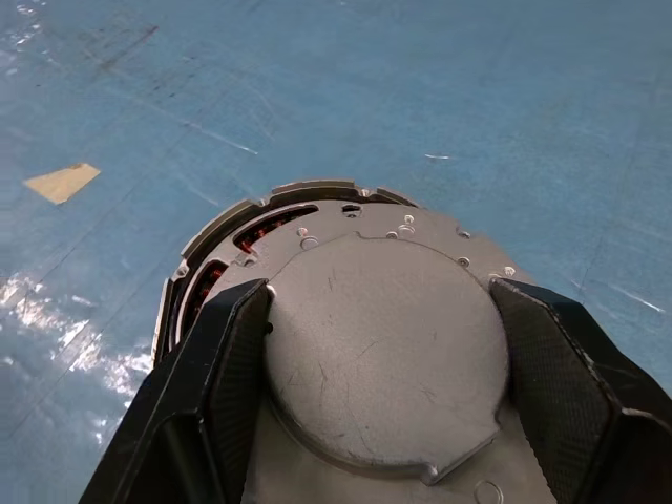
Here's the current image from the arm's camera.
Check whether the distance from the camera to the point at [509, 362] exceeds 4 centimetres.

Yes

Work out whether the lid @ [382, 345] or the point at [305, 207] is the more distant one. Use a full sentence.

Of the lid @ [382, 345] and the point at [305, 207], the more remote from the camera is the point at [305, 207].

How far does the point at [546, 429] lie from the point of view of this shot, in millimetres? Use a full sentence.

The z-distance from the camera to the point at [546, 429] is 76 millimetres.

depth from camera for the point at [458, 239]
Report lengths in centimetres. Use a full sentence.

The point at [458, 239] sits 11.2 centimetres from the camera.

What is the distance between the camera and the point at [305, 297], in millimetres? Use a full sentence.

Measured from the camera, the point at [305, 297] is 96 millimetres away.

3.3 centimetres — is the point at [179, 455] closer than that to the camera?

No

